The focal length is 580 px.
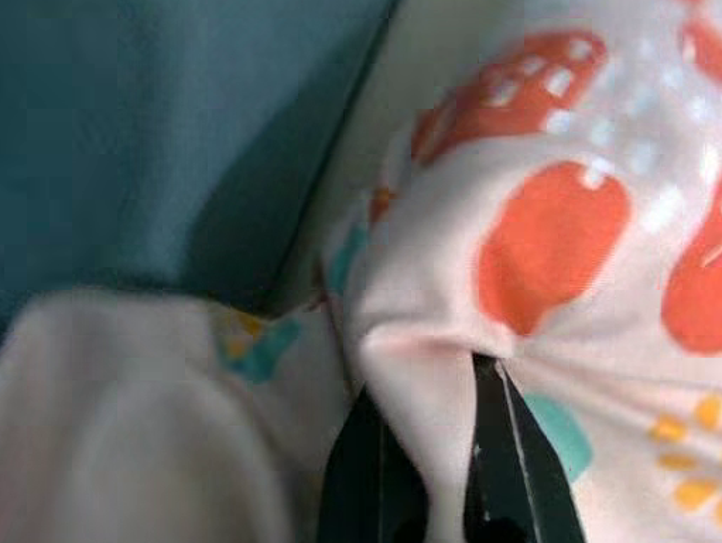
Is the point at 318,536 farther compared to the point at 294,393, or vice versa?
the point at 294,393

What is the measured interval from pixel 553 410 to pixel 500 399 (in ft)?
0.083

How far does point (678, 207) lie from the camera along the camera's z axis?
0.099 m

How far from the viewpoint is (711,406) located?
4.26 inches

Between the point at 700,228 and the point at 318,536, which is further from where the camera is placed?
the point at 700,228

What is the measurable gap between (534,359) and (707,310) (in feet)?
0.127

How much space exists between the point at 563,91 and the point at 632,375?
0.179ft

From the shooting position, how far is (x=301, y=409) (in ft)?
0.325

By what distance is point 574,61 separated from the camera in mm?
114

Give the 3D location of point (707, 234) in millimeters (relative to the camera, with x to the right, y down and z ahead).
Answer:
(65, -7, 103)

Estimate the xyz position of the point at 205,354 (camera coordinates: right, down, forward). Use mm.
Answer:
(-29, 15, 108)

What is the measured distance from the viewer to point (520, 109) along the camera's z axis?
0.102m

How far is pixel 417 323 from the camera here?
0.077m

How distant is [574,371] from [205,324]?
0.071m

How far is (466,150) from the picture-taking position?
3.70 inches

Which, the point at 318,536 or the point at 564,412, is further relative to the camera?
the point at 564,412

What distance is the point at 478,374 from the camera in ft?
0.263

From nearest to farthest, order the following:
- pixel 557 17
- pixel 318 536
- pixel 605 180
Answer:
pixel 318 536
pixel 605 180
pixel 557 17

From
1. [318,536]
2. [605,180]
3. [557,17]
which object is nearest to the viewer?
[318,536]

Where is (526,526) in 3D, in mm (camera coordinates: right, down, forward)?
(19, 30, 65)

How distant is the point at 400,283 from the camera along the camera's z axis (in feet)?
0.264

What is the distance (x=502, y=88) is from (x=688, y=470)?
83mm
